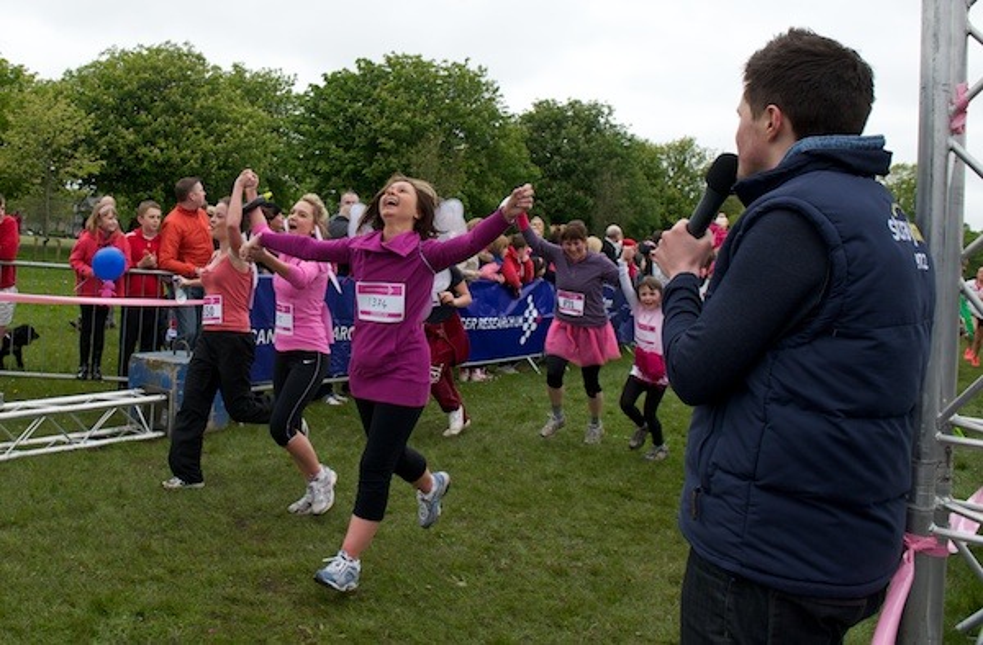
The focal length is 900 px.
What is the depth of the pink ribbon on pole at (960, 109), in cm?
253.9
